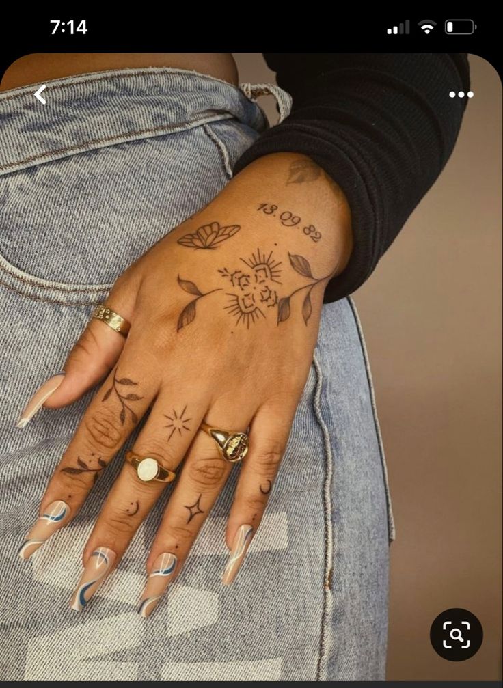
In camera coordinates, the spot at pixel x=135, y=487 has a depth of 31.4 centimetres.
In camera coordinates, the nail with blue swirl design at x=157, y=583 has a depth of 31.6 centimetres.
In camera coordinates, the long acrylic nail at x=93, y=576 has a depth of 31.2 centimetres.
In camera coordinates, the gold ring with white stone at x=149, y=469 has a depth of 31.3 centimetres.
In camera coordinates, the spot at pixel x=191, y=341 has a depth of 31.6 centimetres.
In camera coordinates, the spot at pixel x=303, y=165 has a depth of 35.7 centimetres.
